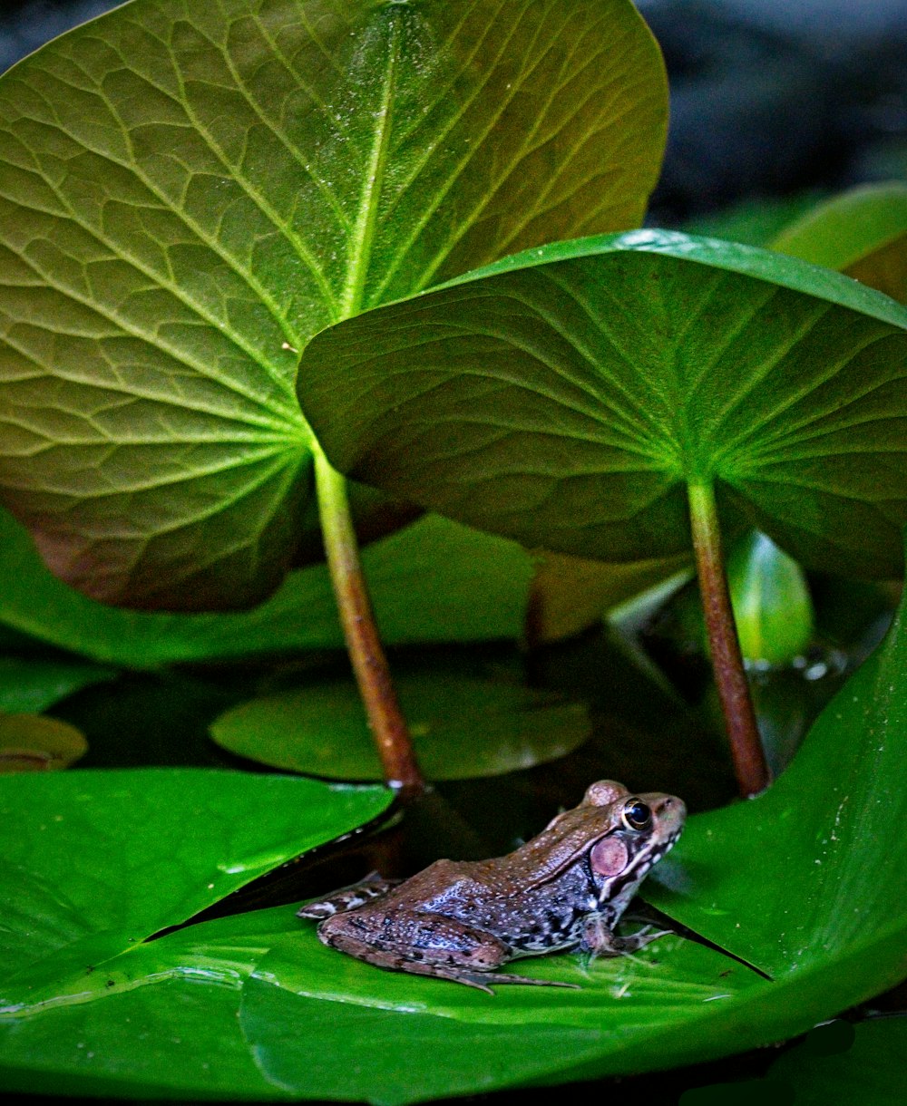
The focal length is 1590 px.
depth to the leaf stem at 362,632:
37.1 centimeters.
depth to the frog at 513,896:
30.6 centimeters.
depth to the spot at pixel 409,43:
31.0 centimeters.
